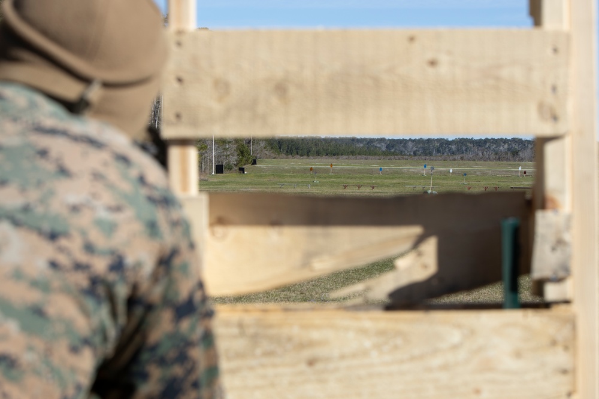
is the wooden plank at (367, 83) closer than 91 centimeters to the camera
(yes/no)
No
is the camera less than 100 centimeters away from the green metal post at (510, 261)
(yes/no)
No
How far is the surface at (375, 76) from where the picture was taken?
Depth: 226 centimeters.
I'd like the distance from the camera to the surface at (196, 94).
Estimated at 228 centimeters.
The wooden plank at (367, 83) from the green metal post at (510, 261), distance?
That's roughly 56 centimeters.
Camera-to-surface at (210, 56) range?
228 centimeters or so.
